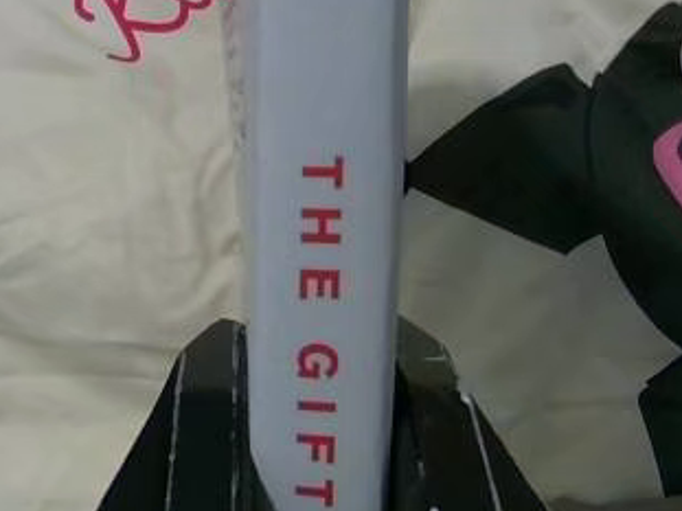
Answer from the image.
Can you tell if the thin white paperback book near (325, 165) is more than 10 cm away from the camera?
No.

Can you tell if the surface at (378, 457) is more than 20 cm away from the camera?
No.

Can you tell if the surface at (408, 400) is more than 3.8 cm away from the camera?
Yes.

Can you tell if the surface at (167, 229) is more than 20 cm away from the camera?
Yes.

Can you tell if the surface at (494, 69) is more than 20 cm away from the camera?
Yes.

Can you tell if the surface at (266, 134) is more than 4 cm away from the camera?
Yes.

